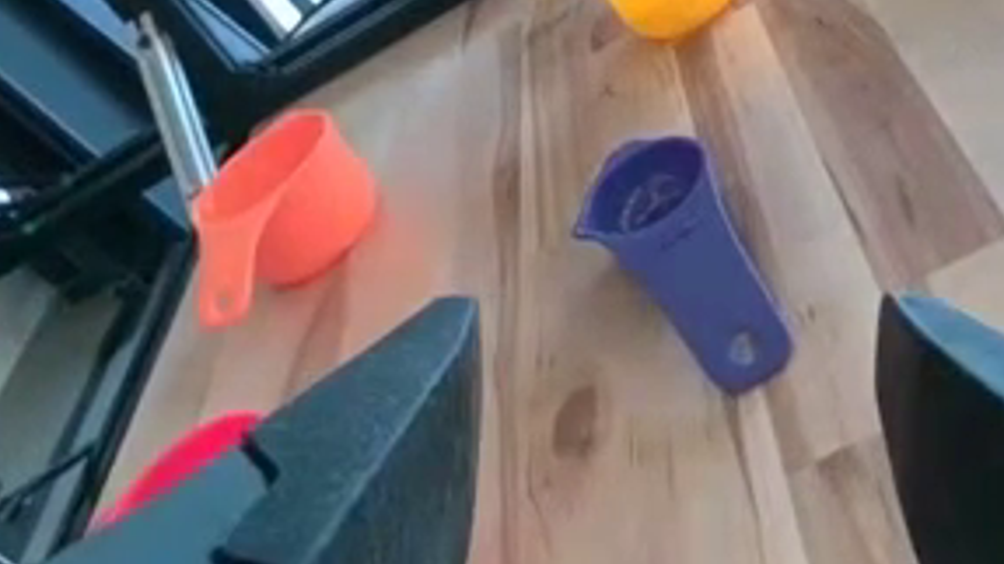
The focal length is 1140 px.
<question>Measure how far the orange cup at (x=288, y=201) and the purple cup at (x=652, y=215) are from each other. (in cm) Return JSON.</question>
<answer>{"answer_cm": 21.0}</answer>
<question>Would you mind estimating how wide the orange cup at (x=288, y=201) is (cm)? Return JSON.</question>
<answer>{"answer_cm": 9.8}</answer>
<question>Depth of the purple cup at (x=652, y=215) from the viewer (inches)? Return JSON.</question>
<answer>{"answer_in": 17.2}</answer>
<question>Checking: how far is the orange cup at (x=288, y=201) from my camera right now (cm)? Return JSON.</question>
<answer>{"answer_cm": 55.9}</answer>
